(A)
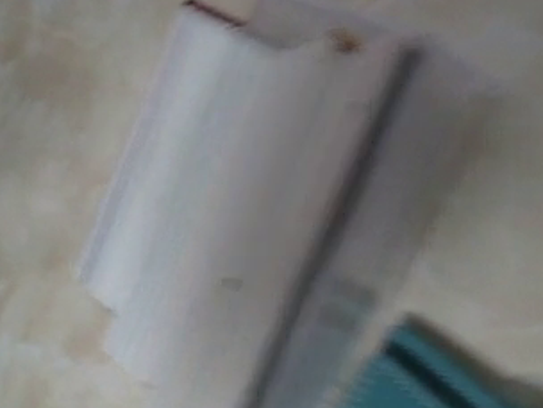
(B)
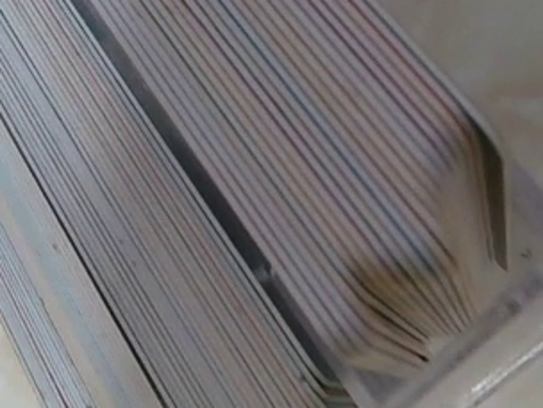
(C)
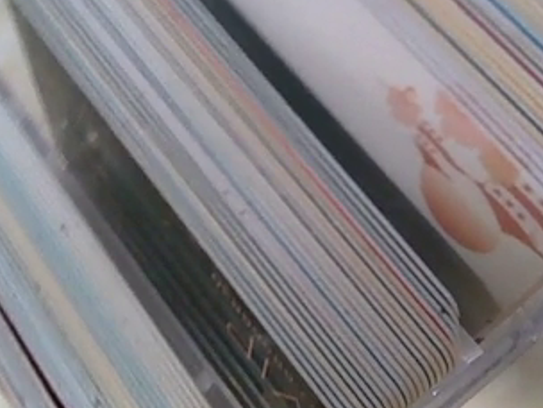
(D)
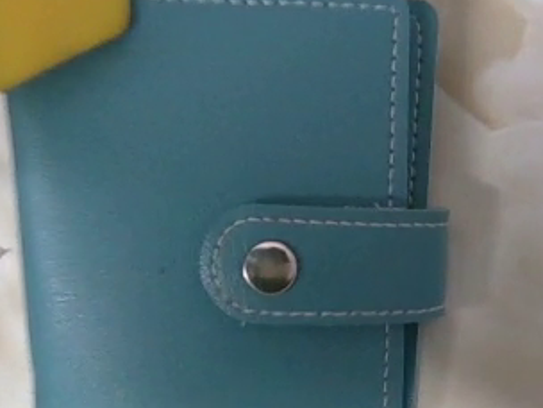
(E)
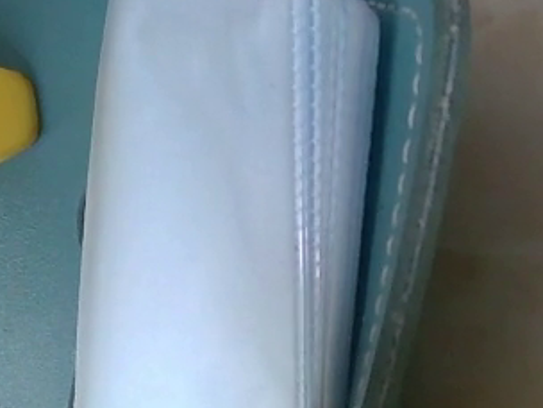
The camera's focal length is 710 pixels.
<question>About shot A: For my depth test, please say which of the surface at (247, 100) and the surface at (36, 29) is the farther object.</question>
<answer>The surface at (36, 29).</answer>
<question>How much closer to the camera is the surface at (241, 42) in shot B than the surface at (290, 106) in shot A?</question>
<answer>49 mm.</answer>
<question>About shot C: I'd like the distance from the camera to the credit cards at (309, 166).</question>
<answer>93 mm.</answer>
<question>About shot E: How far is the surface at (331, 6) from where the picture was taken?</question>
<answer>80 mm.</answer>
